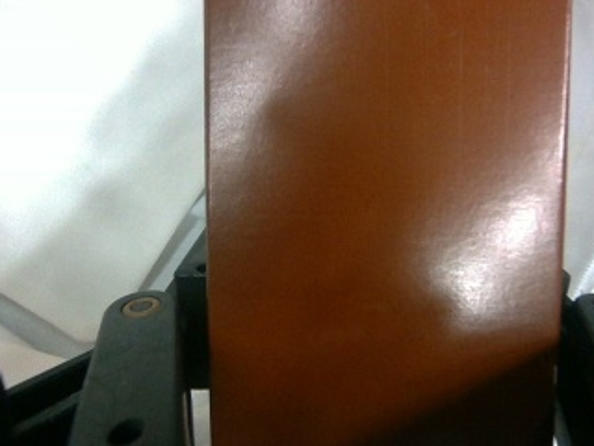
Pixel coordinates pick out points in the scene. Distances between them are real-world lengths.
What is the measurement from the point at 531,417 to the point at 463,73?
0.060 metres

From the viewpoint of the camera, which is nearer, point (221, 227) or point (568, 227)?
point (221, 227)

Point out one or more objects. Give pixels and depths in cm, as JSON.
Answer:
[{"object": "glossy brown box", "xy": [387, 223], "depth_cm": 6.7}]

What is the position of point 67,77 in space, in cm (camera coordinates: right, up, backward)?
(-9.5, 6.0, -17.0)

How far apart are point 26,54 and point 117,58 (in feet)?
0.108

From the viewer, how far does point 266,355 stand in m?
0.071

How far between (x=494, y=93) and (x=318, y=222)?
3.6 centimetres

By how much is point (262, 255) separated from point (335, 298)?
1.4 cm

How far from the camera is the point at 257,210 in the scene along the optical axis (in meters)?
0.069

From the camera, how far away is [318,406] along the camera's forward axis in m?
0.070

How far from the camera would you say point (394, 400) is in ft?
0.227

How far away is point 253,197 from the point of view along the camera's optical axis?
0.069 metres

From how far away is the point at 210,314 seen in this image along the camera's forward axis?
71mm

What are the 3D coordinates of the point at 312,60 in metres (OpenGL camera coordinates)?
(0.003, 0.027, -0.066)

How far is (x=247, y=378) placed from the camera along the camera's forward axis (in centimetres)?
7.1

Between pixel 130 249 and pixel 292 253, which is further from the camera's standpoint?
pixel 130 249

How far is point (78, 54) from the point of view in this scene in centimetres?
17.1

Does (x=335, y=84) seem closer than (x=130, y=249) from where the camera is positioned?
Yes
